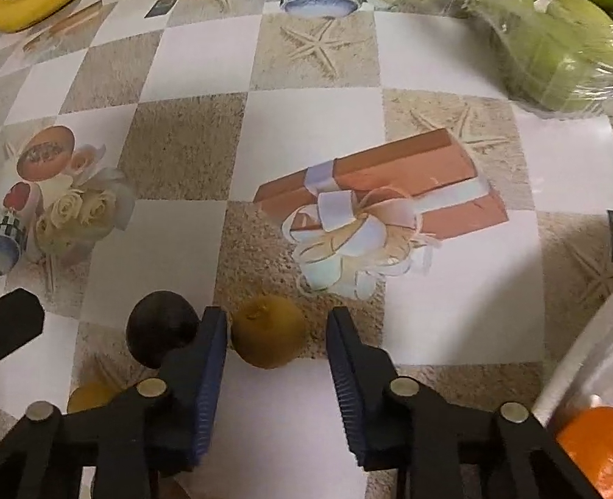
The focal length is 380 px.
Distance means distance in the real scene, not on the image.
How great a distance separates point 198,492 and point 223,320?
76mm

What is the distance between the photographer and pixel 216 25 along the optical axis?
197 millimetres

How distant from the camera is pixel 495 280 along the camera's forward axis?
0.134 metres

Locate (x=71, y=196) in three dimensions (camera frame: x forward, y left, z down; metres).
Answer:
(0.172, 0.126, -0.027)

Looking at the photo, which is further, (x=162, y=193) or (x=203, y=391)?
(x=162, y=193)

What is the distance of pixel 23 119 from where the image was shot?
202 millimetres

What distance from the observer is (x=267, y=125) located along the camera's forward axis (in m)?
0.168

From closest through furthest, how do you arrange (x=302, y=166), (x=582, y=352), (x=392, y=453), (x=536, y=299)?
1. (x=392, y=453)
2. (x=582, y=352)
3. (x=536, y=299)
4. (x=302, y=166)

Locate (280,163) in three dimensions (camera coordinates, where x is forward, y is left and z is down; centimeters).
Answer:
(16.1, 1.1, -3.7)

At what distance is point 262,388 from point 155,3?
10.50 inches

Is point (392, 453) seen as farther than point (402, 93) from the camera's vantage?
No

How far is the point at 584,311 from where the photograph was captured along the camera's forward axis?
0.124 meters

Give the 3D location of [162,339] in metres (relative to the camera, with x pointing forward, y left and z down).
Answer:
(0.123, 0.050, 0.032)

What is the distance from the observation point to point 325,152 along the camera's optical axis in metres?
0.160

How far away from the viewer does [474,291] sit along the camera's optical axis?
13.4 centimetres

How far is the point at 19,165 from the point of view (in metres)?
0.188

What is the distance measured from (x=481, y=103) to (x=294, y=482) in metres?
0.184

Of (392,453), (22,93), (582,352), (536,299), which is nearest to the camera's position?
(392,453)

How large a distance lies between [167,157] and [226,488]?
0.498ft

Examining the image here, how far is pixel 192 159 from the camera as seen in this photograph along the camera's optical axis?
168 millimetres

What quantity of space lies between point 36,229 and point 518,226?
24.1 centimetres

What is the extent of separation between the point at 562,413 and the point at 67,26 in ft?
1.367

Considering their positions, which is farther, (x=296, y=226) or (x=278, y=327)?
(x=296, y=226)
